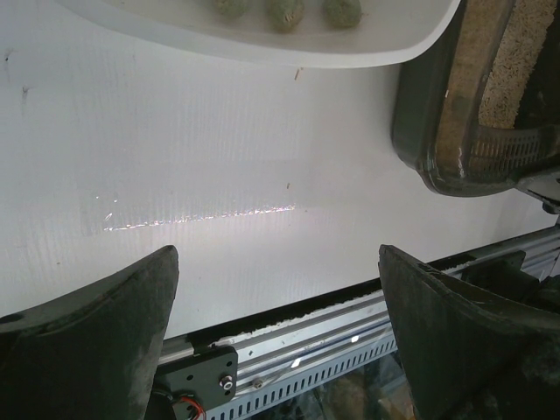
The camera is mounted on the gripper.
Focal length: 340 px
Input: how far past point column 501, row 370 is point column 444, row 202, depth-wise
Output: Around 39.4 cm deeper.
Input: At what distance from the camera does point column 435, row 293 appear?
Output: Estimated at 9.4 cm.
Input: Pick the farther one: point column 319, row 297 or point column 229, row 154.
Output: Point column 319, row 297, I'd say.
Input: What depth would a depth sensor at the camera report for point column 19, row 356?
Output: Around 6.1 cm.
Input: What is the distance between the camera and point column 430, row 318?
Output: Roughly 9.7 cm.
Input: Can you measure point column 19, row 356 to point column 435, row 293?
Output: I get 9.6 cm.
